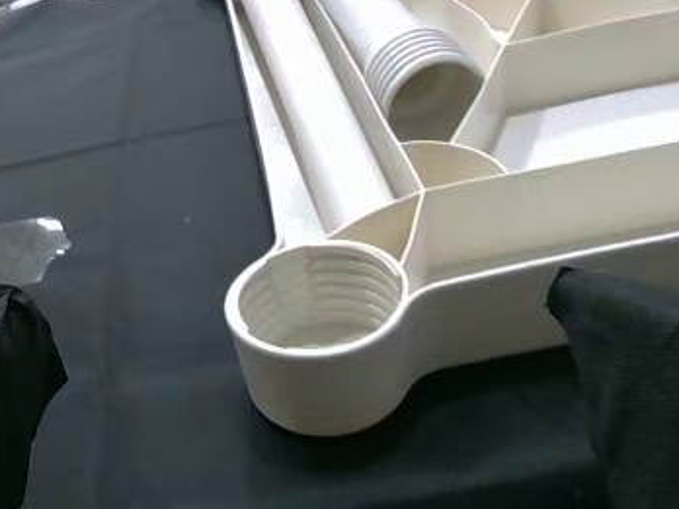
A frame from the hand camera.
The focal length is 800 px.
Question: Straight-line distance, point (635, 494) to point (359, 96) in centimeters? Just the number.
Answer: 28.6

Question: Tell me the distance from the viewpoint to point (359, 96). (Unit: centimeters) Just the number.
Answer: 35.7

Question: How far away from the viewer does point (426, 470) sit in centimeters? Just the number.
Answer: 22.0

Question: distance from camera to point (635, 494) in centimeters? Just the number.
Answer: 8.9

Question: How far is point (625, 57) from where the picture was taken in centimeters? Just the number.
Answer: 38.7

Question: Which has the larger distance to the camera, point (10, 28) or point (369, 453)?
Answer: point (10, 28)

